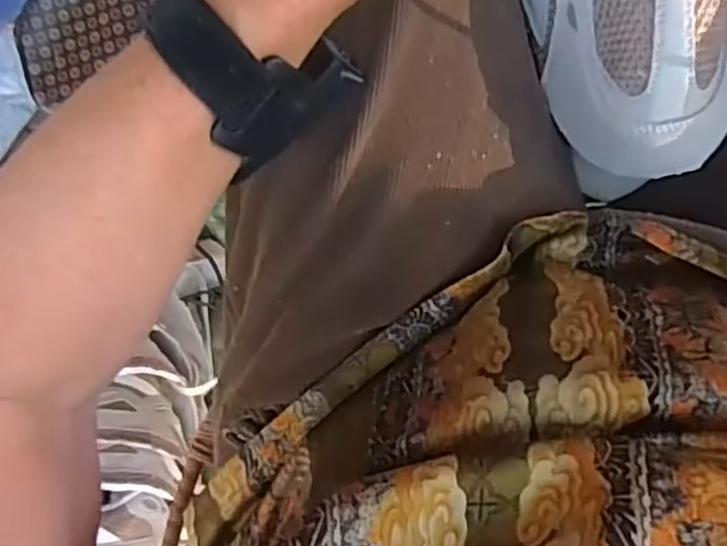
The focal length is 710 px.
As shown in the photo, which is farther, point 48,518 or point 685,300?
point 685,300

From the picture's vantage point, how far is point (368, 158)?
0.986 ft

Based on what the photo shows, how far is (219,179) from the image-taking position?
244 mm

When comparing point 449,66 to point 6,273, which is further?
point 449,66

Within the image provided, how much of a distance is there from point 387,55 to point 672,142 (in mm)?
128

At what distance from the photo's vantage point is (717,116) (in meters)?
0.32

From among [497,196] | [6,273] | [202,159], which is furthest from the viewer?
[497,196]

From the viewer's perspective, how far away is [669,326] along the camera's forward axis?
0.28 metres

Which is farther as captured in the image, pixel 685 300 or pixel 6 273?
pixel 685 300

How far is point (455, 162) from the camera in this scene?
31.2 cm

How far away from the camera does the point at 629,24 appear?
0.30 meters

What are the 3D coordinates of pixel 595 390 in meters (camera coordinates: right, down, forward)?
(0.078, 0.039, 0.255)

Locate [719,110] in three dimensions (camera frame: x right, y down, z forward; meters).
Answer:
(0.150, -0.071, 0.317)

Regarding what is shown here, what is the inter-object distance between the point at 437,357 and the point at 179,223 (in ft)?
0.39

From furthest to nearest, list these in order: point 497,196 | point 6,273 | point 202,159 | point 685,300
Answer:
point 497,196
point 685,300
point 202,159
point 6,273

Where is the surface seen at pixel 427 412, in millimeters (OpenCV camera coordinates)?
(23, 51, 275)

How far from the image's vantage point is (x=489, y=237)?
318mm

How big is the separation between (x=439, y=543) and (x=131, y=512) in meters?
0.45

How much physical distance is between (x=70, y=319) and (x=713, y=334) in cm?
22.5

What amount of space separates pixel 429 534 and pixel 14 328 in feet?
0.45

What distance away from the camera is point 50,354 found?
21.6 cm

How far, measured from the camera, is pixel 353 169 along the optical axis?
301 mm

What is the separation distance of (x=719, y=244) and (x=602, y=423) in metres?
0.10
